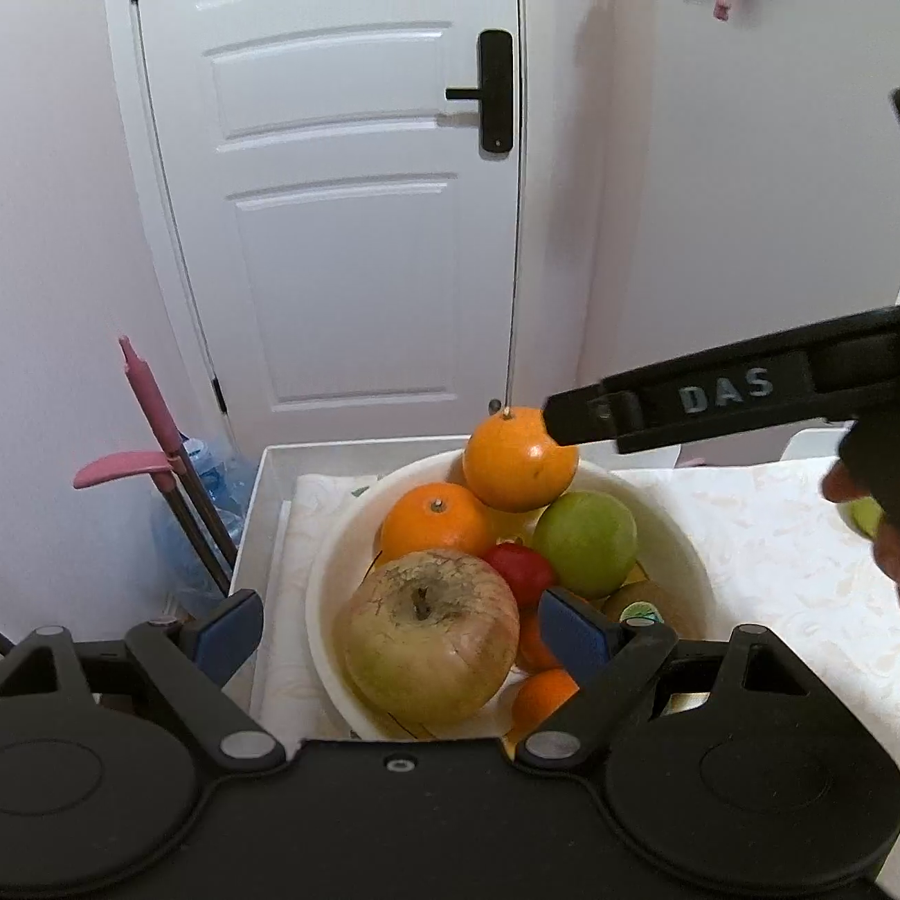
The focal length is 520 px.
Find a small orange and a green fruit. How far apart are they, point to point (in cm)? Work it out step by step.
Small orange: pixel (440, 514), depth ≈ 24.7 cm
Green fruit: pixel (586, 532), depth ≈ 23.1 cm
Gap across the image ≈ 6.8 cm
Depth gap = 24.7 − 23.1 = 1.6 cm
Distance = √(gap across the image² + depth gap²) = √(6.8² + 1.6²) = 7.0 cm
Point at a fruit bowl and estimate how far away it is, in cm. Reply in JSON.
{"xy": [667, 554], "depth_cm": 25.1}
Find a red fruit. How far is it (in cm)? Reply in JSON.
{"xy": [529, 573], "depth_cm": 22.3}
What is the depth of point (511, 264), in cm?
107.5
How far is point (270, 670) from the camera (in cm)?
23.2
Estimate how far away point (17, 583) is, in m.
0.57
